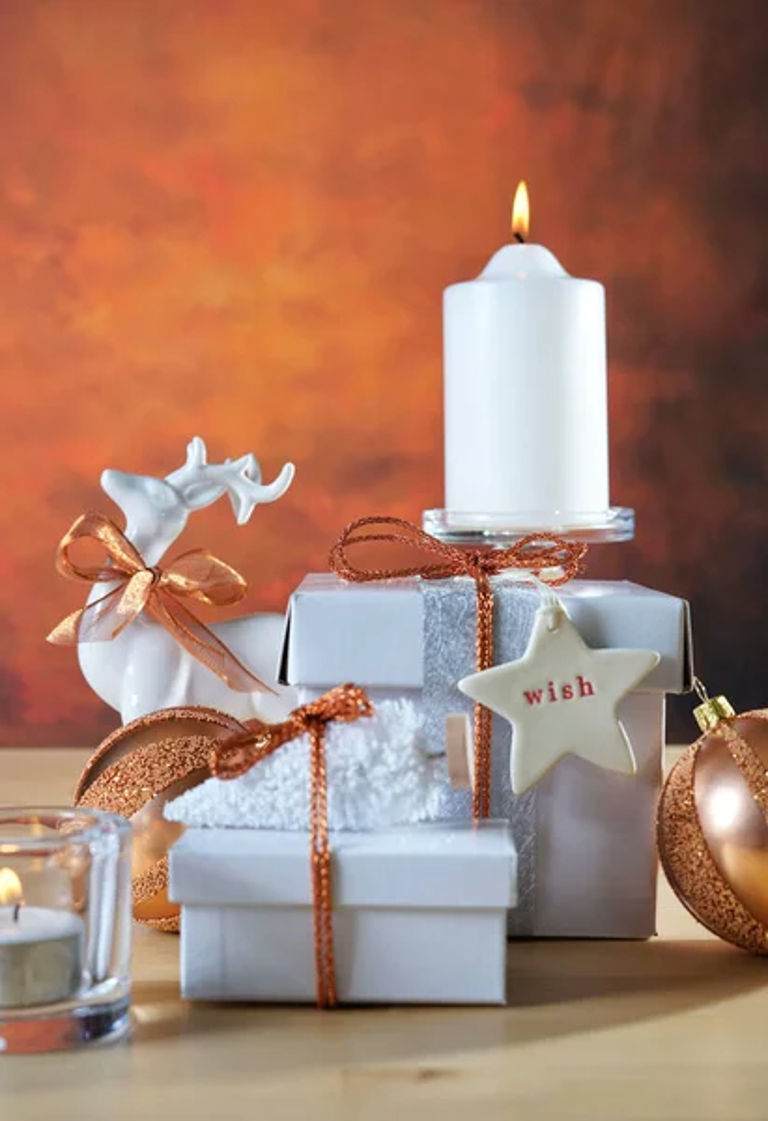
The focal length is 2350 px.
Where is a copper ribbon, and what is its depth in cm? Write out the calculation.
Pixel: (320, 847)
Endpoints: (294, 712), (327, 1007)
Size in the image = sqrt((327 - 294)**2 + (1007 - 712)**2) = 297 px
Physical size ~ 10.7 cm
Depth = focal length * physical size / size in the image = 2350 * 10.7 / 297 = 84.7 cm
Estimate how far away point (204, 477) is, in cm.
107.9
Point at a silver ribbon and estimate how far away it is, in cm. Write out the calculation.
Pixel: (449, 699)
Endpoints: (460, 580), (520, 935)
Size in the image = sqrt((520 - 460)**2 + (935 - 580)**2) = 360 px
Physical size ~ 13.7 cm
Depth = focal length * physical size / size in the image = 2350 * 13.7 / 360 = 89.4 cm
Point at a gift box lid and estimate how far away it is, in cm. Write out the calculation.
Pixel: (397, 630)
Endpoints: (288, 634), (688, 626)
Size in the image = sqrt((688 - 288)**2 + (634 - 626)**2) = 400 px
Physical size ~ 15.2 cm
Depth = focal length * physical size / size in the image = 2350 * 15.2 / 400 = 89.3 cm
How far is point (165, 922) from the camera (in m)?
0.904
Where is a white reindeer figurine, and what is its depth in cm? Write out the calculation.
Pixel: (146, 641)
Endpoints: (180, 705), (195, 439)
Size in the image = sqrt((195 - 180)**2 + (705 - 439)**2) = 266 px
Physical size ~ 12.0 cm
Depth = focal length * physical size / size in the image = 2350 * 12.0 / 266 = 106.0 cm
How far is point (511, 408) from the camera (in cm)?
92.5
